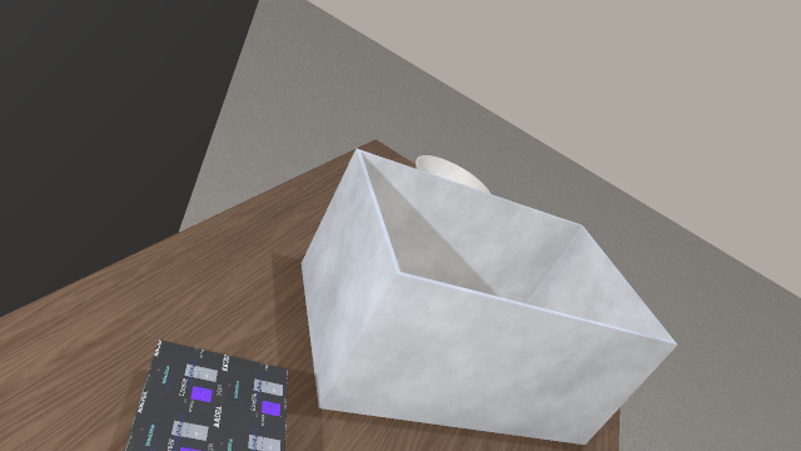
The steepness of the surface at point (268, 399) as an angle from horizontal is 0°.
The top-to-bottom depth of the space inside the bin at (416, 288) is 14.6 centimetres.
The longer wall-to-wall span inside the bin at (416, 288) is 29.0 centimetres.
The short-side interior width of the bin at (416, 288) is 18.8 centimetres.
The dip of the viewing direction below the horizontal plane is 26°.
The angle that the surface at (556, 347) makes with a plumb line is 0°.
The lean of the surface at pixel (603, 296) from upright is 0°.
